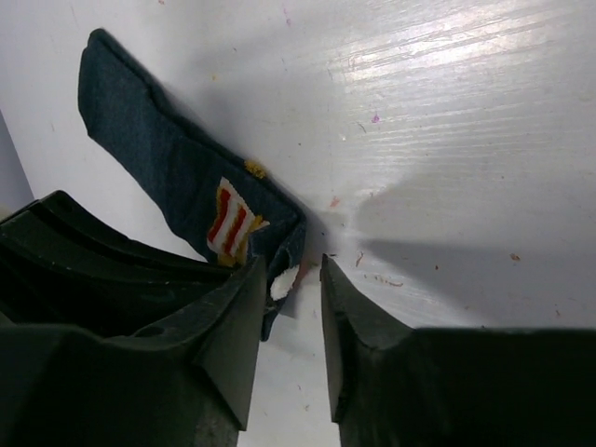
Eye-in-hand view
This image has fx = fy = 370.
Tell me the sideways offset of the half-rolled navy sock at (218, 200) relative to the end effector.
left 1.7 in
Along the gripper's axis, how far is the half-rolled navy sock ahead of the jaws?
about 2.3 in
